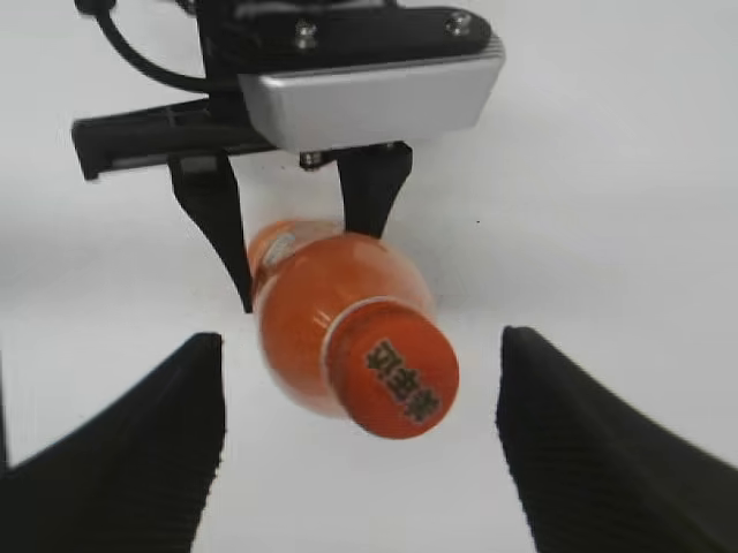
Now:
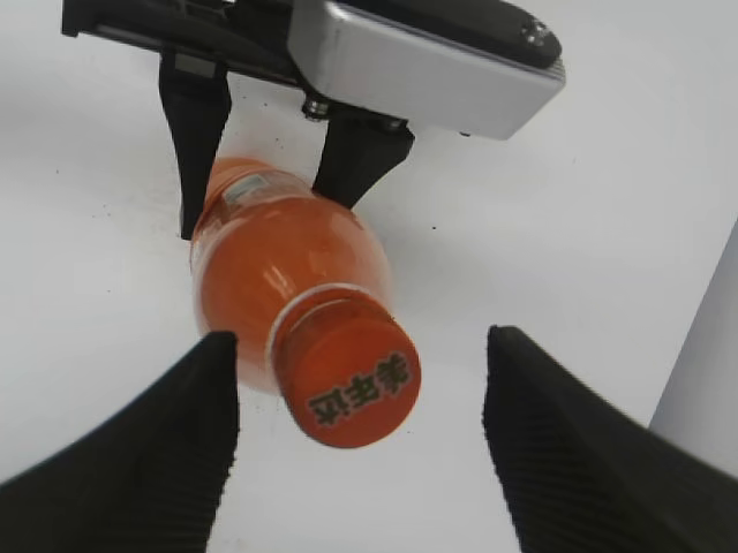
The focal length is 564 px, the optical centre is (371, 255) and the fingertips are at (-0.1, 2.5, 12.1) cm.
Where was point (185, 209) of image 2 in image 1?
[237, 286]
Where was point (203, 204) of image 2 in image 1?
[250, 276]
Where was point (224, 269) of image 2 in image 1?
[272, 321]
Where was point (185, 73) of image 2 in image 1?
[192, 174]
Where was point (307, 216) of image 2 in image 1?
[329, 253]
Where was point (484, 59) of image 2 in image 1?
[414, 67]
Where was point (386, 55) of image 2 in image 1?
[328, 100]
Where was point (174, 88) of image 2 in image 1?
[189, 191]
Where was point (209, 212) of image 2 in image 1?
[257, 281]
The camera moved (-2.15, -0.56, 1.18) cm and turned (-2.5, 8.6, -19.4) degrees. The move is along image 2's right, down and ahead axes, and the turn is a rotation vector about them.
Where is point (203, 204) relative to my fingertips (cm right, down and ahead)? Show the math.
In image 1: (250, 276)
Lens distortion: small
Without the rotation = (250, 276) rotated by (2.5, -8.6, 19.4) degrees = (163, 194)
Parallax in x = 163 − 203 = -40 px
Pixels from centre = 163 − 371 = -208 px
Depth = (focal length × move right − pixels from centre × move ahead) / parallax = (564 × (-2.15) − (-208) × 1.18) / (-40) = (-1212.6 − (-245.44)) / (-40) = -967.16 / (-40) = 24.2 cm
Right of the camera = (x − centre x) × depth / focal length = (203 − 371) × 24.2 / 564 = -7.2 cm
Down from the camera = (y − centre y) × depth / focal length = (204 − 255) × 24.2 / 564 = -2.2 cm
From the fingertips = (right, down, depth) − fingertips = (-7.2, -2.2, 24.2) − (-0.1, 2.5, 12.1) = (-7.1, -4.7, 12.1) cm
Between the fingers? no
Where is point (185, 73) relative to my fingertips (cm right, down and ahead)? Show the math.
In image 1: (192, 174)
Lens distortion: small
Without the rotation = (192, 174) rotated by (2.5, -8.6, 19.4) degrees = (138, 70)
Parallax in x = 138 − 185 = -47 px
Pixels from centre = 138 − 371 = -233 px
Depth = (focal length × move right − pixels from centre × move ahead) / parallax = (564 × (-2.15) − (-233) × 1.18) / (-47) = (-1212.6 − (-274.94)) / (-47) = -937.66 / (-47) = 20.0 cm
Right of the camera = (x − centre x) × depth / focal length = (185 − 371) × 20.0 / 564 = -6.6 cm
Down from the camera = (y − centre y) × depth / focal length = (73 − 255) × 20.0 / 564 = -6.5 cm
From the fingertips = (right, down, depth) − fingertips = (-6.6, -6.5, 20.0) − (-0.1, 2.5, 12.1) = (-6.5, -9.0, 7.9) cm
Between the fingers? no
